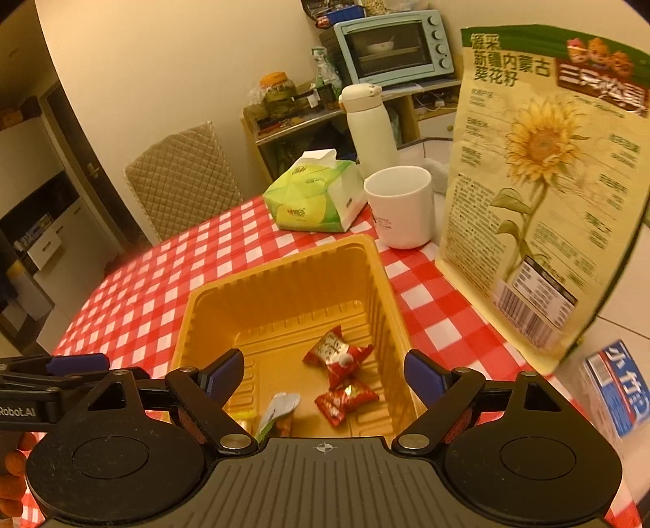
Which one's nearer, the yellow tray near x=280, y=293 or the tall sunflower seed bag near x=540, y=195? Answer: The tall sunflower seed bag, it seems.
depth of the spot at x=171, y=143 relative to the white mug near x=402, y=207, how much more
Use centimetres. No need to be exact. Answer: Around 70 centimeters deeper.
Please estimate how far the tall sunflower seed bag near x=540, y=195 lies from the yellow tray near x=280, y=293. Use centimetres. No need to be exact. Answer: That's roughly 27 centimeters.
